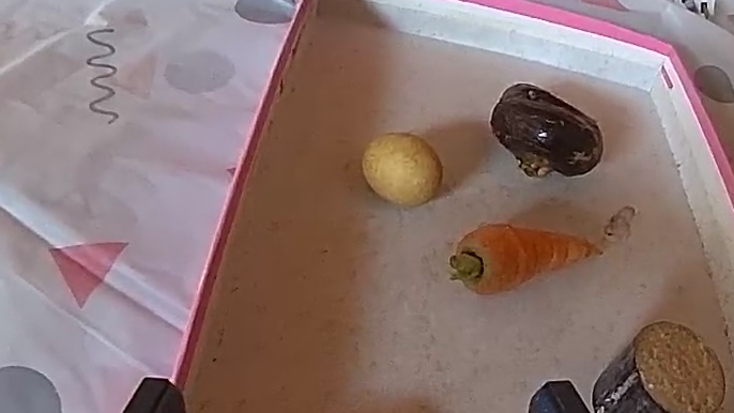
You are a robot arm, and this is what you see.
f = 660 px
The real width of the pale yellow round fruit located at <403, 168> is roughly 2.8 cm.
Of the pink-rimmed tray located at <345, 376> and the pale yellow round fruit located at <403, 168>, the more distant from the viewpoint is the pale yellow round fruit.
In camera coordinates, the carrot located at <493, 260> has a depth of 19.9 cm.
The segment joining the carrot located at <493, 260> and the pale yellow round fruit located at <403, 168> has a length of 4.4 cm.
